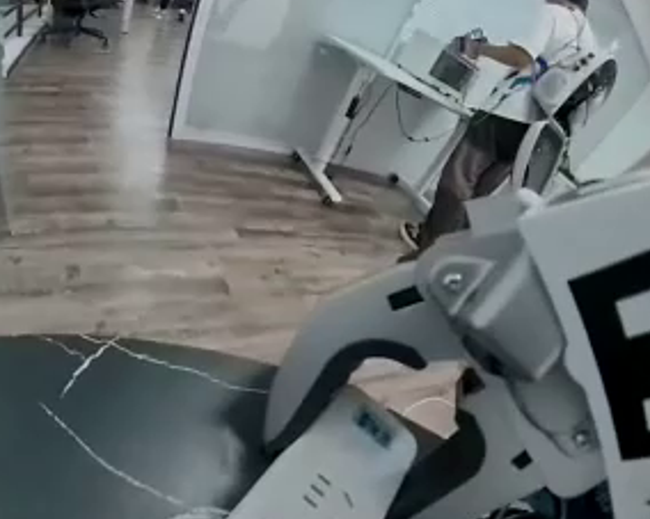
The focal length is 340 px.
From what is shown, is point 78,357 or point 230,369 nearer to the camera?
point 78,357

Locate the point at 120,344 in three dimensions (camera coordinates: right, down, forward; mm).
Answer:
(-111, 41, 164)

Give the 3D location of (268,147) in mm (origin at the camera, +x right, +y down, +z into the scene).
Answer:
(-332, -709, 2205)

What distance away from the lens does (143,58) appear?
8.691ft

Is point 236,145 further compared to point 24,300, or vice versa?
point 236,145

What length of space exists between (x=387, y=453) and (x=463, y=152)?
2199 mm

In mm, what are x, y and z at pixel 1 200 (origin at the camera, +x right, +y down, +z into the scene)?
(-1248, -336, 1068)

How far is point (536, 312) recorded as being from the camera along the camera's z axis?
76mm

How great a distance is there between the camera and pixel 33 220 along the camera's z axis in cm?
106.9

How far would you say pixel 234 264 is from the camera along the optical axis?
136.8cm

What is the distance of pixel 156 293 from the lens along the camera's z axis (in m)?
1.093

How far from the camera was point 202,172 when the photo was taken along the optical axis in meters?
1.754

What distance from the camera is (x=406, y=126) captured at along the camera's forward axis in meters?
2.347

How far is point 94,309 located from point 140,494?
1.046 meters

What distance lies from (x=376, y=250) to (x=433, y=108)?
42.45 inches

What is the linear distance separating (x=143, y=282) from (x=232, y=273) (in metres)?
0.349

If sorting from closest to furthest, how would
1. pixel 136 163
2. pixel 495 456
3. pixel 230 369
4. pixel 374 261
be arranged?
1. pixel 495 456
2. pixel 230 369
3. pixel 136 163
4. pixel 374 261

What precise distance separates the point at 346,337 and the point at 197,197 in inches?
63.03

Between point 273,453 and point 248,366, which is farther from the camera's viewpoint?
point 248,366

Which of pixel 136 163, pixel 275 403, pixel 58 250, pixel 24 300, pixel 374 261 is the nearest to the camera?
pixel 275 403

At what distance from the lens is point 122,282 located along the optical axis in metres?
1.061

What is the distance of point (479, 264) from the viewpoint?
0.097 metres

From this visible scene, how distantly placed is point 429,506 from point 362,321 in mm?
85
